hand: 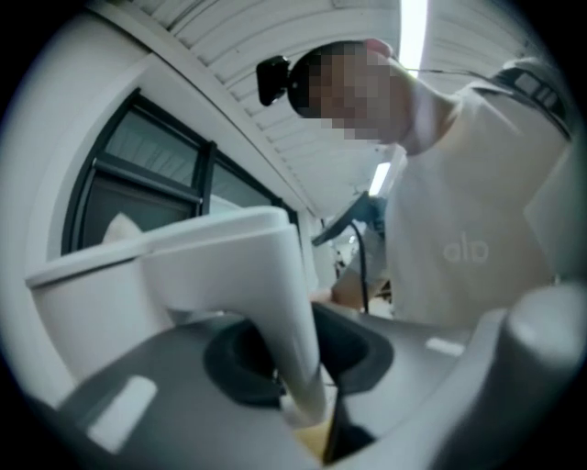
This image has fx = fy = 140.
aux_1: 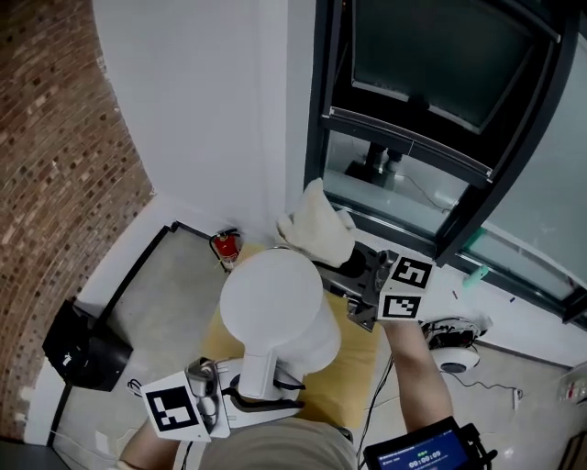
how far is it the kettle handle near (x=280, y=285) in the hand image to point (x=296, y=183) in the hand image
9.6 ft
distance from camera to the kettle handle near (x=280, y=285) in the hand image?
0.2 ft
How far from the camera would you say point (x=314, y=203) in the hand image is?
12.9 ft
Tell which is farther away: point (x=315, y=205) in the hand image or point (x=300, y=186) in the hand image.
point (x=315, y=205) in the hand image
